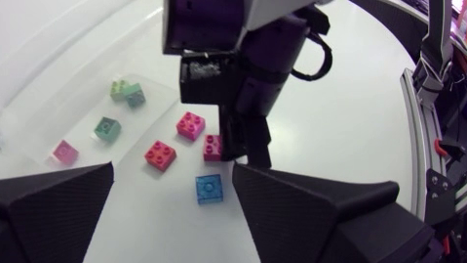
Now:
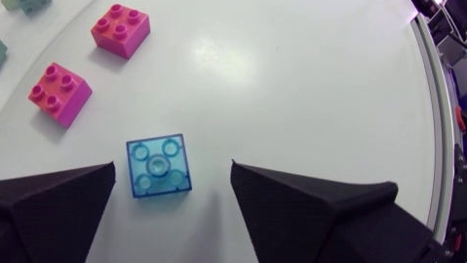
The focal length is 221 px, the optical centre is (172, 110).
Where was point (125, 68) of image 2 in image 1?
[193, 145]
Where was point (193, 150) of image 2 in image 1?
[225, 183]
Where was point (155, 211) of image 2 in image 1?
[205, 210]
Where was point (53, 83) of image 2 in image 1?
[158, 150]
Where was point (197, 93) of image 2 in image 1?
hidden
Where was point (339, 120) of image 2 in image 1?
[308, 168]
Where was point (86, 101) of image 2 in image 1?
[173, 159]
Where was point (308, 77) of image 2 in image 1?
[289, 147]
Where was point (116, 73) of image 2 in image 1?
[188, 147]
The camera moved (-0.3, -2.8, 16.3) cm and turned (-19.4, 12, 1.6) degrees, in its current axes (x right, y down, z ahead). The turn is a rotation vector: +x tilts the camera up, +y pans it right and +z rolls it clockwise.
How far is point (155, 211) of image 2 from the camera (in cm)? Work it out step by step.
Match in image 1: (205, 210)
Lens distortion: too large to triangulate
Depth by eye: about 12.2 cm
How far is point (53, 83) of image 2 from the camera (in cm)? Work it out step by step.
Match in image 1: (158, 150)
Lens distortion: too large to triangulate
Depth by eye: about 13.0 cm
